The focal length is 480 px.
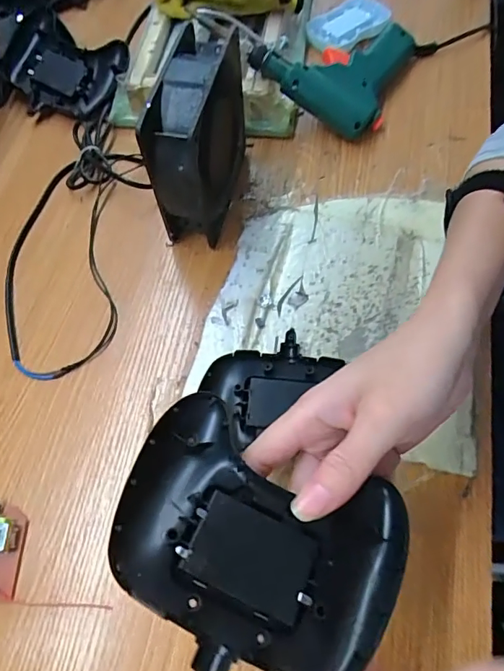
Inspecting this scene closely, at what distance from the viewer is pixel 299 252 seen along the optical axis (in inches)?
15.59

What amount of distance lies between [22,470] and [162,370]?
0.382ft

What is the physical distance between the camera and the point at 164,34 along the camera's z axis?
1.584 ft

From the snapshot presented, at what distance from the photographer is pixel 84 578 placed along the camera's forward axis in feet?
0.965

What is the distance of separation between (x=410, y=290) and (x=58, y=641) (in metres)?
0.337

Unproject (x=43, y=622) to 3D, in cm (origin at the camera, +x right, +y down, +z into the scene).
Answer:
(-12.4, 17.2, 28.4)

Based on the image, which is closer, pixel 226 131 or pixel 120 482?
pixel 120 482

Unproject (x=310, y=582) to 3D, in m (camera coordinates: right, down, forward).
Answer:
(0.025, 0.104, 0.200)

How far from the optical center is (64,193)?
1.422ft

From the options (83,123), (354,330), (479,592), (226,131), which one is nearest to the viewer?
(479,592)

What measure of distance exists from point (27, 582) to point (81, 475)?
0.224 feet

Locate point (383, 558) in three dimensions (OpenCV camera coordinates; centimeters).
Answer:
(6.0, 10.1, 21.5)

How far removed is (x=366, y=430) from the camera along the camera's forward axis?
0.678 feet

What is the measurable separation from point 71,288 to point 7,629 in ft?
0.791

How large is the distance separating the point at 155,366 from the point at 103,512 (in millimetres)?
107

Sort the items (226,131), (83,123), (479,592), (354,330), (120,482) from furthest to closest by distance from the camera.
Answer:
(83,123) → (226,131) → (354,330) → (120,482) → (479,592)

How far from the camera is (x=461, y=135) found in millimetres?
451

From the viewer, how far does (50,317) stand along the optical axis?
0.380m

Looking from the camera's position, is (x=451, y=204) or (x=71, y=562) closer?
(x=71, y=562)

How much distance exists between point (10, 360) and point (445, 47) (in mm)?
529

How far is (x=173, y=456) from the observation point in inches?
8.48

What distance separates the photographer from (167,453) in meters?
0.214

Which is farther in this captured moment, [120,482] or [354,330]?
[354,330]
